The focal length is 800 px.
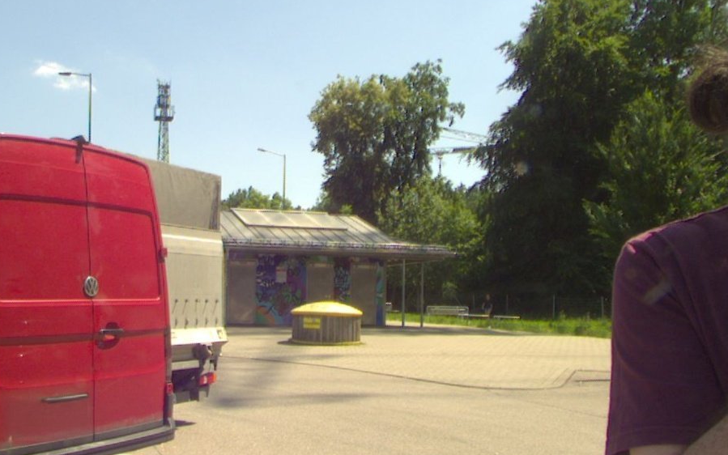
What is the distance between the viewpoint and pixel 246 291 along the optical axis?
28.8 m

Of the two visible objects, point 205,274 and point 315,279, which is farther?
point 315,279

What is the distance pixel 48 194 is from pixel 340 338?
53.0ft

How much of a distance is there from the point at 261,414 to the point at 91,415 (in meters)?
4.89

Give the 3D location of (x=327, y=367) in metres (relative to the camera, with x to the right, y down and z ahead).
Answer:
(-0.75, 2.75, 16.19)

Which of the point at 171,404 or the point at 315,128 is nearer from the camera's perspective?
the point at 171,404

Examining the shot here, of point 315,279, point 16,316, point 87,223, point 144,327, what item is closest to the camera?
point 16,316

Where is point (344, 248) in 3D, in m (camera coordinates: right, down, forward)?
(-0.73, 0.71, 28.67)

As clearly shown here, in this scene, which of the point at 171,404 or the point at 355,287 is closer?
the point at 171,404

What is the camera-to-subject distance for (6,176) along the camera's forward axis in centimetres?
478

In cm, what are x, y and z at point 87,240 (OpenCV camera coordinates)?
(-192, 7, 531)

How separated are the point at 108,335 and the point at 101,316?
145mm

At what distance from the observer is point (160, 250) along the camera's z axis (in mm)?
6023

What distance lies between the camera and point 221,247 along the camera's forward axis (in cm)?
943

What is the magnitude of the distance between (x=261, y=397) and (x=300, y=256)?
59.9 ft

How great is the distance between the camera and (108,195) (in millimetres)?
5528

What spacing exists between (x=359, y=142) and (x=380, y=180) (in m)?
3.44

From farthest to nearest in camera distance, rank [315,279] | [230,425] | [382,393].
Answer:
[315,279]
[382,393]
[230,425]

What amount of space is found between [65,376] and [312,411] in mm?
5652

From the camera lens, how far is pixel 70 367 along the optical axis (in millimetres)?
5048

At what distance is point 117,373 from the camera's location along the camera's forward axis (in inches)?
214

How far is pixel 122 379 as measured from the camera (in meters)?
5.48

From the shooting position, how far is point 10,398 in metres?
4.60
